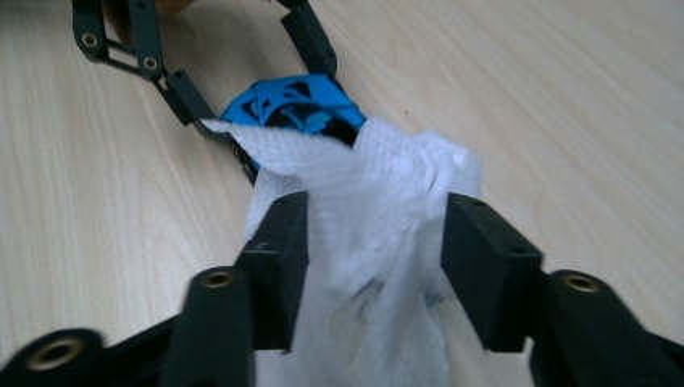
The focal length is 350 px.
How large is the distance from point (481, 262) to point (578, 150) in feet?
0.552

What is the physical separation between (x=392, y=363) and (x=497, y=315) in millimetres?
65

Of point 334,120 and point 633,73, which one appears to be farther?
point 633,73

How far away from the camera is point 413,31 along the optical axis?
25.3 cm

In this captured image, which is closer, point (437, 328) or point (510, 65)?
point (437, 328)

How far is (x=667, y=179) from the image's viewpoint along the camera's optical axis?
194mm

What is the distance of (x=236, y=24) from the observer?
0.249 m

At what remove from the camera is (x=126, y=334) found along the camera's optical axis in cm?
14.5

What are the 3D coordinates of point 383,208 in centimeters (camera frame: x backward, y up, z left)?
(-14.2, -0.6, -1.7)

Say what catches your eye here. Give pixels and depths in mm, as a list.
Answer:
- white crumpled wipe [371, 210]: 143 mm

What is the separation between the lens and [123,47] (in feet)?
0.488

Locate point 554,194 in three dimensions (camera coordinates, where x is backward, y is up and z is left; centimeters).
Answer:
(-18.7, -0.1, -11.4)

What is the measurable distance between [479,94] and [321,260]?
0.156 metres

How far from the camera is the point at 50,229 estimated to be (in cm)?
16.6

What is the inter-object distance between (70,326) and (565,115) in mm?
282

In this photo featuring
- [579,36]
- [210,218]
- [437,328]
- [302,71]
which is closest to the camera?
[437,328]

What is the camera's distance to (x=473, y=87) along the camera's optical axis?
0.226 m

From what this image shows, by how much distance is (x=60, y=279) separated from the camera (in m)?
0.155
